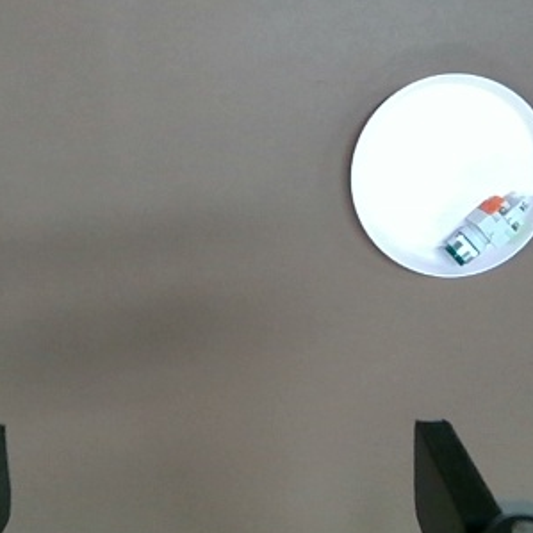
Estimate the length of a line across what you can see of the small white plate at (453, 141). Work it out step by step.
Actual size ≈ 18.5 cm
Edges: (452, 73), (452, 277)
Size in the image = 277 − 73 = 204 px
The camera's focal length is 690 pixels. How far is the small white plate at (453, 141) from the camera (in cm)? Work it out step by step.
Distance from the camera = focal length × actual size ÷ size in the image = 690 × 18.5 ÷ 204 = 62.6 cm
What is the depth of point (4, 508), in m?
0.149
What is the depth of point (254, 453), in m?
0.670
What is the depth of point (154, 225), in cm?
64.4
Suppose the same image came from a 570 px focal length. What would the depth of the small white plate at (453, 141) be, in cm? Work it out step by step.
Distance from the camera = focal length × actual size ÷ size in the image = 570 × 18.5 ÷ 204 = 51.7 cm
